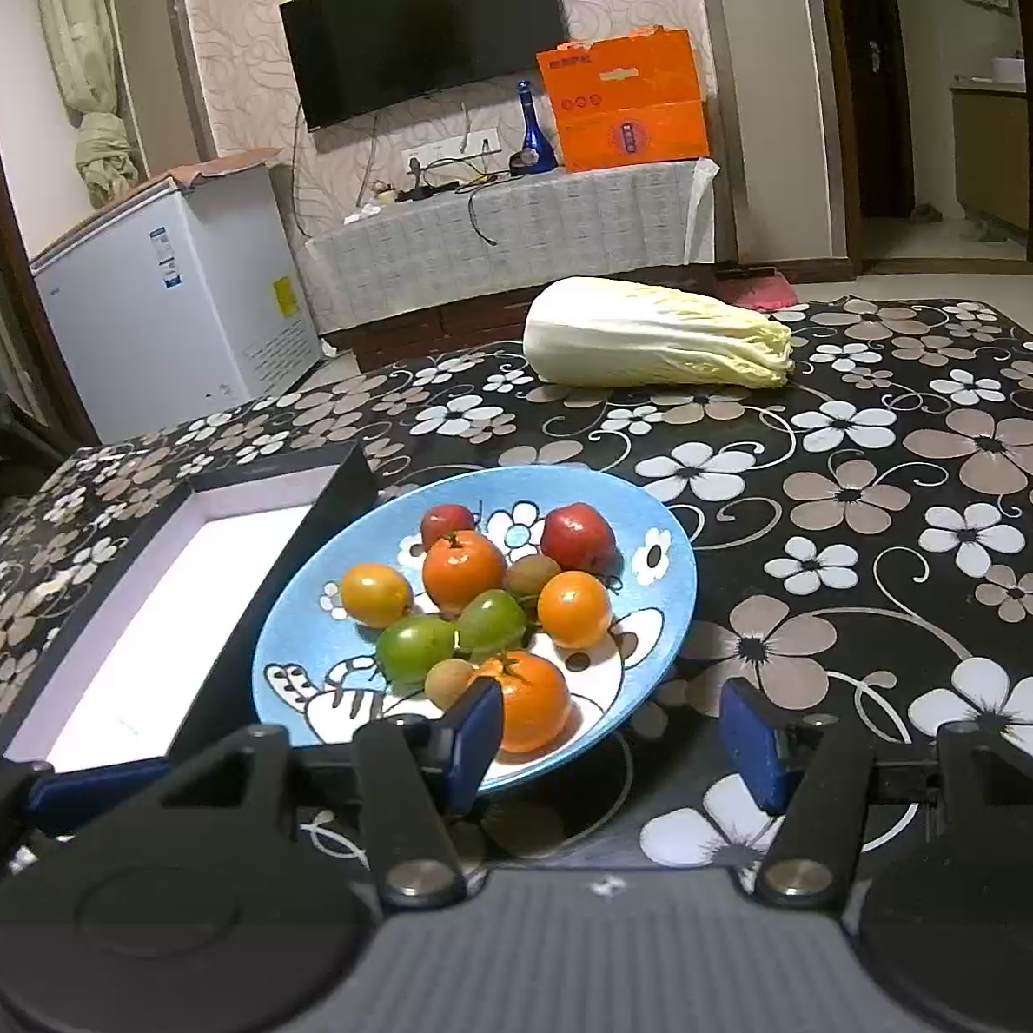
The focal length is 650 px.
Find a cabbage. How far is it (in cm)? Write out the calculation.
Location: (654, 336)
Endpoints: (524, 331), (791, 334)
Size in pixels = sqrt((791 - 524)^2 + (334 - 331)^2) = 267 px
Real size ≈ 19.9 cm
Distance from the camera = focal length * real size / size in pixels = 650 * 19.9 / 267 = 48.4 cm
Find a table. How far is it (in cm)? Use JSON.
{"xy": [950, 486], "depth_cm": 33.4}
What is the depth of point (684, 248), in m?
1.697
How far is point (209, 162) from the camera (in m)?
1.431
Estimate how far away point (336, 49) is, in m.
1.581
